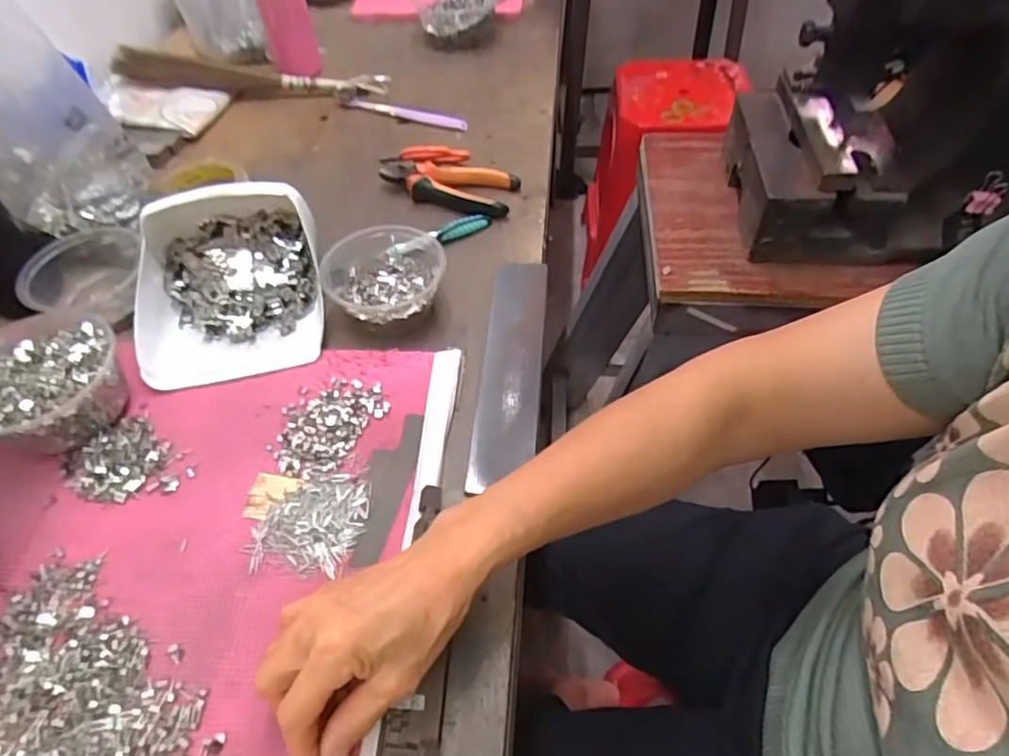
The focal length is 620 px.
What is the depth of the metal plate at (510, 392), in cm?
52.3
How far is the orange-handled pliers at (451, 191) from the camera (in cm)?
67.2
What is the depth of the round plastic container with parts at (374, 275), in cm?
56.0
